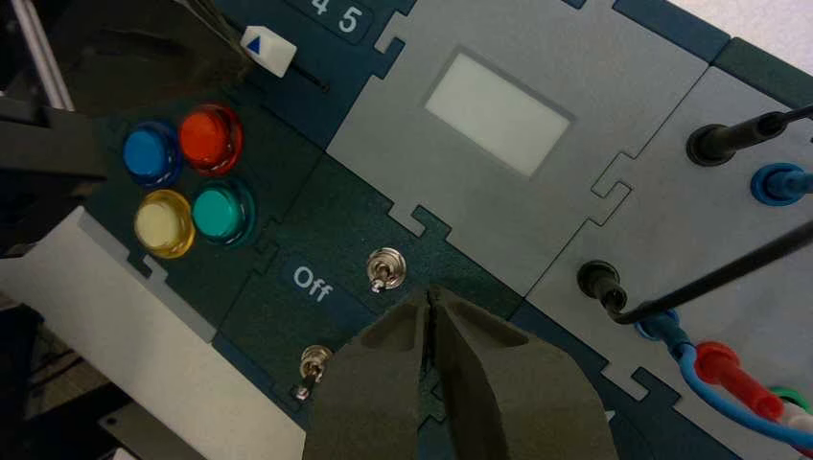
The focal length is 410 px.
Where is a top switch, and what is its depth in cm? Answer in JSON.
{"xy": [386, 266], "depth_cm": 16.8}
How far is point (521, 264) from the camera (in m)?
0.156
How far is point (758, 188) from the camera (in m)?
0.132
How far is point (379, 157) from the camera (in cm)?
16.8
